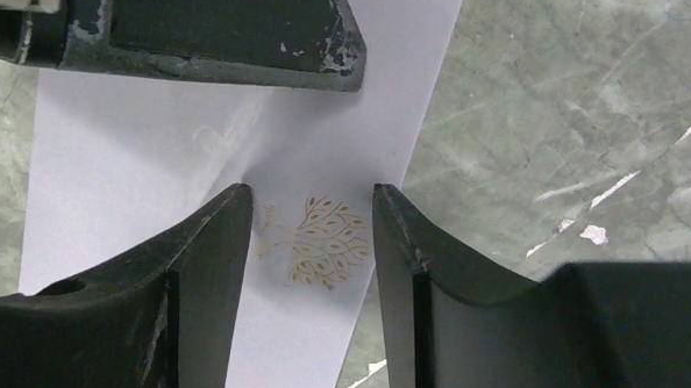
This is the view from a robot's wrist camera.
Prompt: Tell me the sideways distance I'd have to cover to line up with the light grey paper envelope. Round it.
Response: 5 centimetres to the left

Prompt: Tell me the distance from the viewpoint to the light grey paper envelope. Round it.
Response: ~15 centimetres

